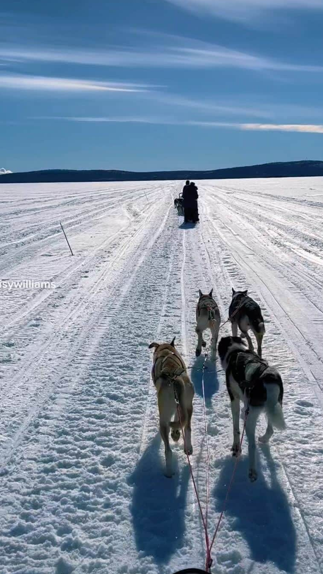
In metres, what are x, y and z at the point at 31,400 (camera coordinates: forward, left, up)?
(5.27, 1.44, -1.24)

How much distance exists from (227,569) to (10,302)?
274 inches

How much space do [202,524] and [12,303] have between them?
647 centimetres

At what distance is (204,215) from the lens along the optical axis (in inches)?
909

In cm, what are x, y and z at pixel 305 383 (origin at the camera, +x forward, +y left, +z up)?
(538, -163, -109)

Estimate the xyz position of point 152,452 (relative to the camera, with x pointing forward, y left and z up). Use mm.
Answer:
(4283, 80, -1472)

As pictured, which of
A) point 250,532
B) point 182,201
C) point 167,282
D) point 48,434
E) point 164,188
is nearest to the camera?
point 250,532

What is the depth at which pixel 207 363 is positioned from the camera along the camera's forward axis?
6.22m

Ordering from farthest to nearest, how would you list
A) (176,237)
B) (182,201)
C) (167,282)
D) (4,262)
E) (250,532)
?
(182,201), (176,237), (4,262), (167,282), (250,532)

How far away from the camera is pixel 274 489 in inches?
148

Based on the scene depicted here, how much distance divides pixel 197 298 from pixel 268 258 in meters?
4.15

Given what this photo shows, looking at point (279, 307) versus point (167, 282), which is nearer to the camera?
point (279, 307)

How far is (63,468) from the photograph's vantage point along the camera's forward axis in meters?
4.08

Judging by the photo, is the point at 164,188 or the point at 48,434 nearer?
the point at 48,434

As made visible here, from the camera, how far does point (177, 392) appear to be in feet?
12.3

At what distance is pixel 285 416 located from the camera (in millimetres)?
4742

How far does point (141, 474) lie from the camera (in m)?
3.98

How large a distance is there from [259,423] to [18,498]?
2.31 m

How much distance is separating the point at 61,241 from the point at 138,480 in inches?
496

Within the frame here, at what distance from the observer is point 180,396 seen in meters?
3.78

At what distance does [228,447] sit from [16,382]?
274 centimetres

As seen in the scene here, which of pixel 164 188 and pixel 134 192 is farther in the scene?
pixel 164 188

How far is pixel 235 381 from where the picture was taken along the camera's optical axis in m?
4.10
